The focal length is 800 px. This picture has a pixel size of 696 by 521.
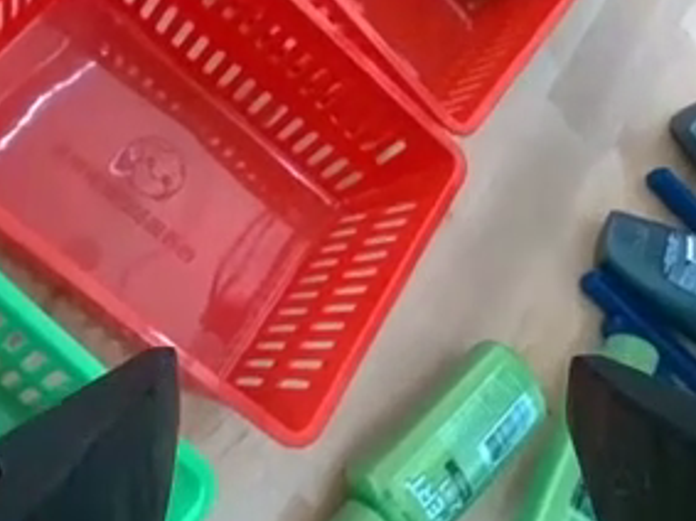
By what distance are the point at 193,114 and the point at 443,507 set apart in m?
0.16

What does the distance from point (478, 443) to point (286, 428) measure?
9.5cm

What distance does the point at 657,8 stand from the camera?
16.91 inches

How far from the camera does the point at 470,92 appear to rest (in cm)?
28.5

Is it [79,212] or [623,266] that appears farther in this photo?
[623,266]

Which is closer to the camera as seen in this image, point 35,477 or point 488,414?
point 35,477

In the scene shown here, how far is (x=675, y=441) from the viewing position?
8.3 cm

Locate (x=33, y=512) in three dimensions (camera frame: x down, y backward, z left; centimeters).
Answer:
(2.0, -6.2, 2.5)

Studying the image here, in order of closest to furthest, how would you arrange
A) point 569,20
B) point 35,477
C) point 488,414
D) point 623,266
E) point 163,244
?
point 35,477 < point 163,244 < point 488,414 < point 623,266 < point 569,20

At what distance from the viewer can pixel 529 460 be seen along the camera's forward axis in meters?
0.32

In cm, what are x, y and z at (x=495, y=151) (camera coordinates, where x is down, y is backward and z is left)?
(-4.7, -34.7, -6.3)

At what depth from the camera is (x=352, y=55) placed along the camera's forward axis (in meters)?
0.24

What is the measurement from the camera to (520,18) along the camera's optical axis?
0.32 metres

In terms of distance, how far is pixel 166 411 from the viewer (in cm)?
9.5

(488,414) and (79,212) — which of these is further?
(488,414)

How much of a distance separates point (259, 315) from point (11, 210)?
3.44 inches

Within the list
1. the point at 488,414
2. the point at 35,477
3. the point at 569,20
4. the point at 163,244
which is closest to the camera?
the point at 35,477

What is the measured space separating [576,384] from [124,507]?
60 millimetres

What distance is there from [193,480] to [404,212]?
0.373 feet

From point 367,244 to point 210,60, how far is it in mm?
83

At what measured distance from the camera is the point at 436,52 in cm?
33.7

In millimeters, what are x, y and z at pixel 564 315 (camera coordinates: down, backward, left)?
(24, -347, -92)

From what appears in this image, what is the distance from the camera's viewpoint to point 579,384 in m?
0.11
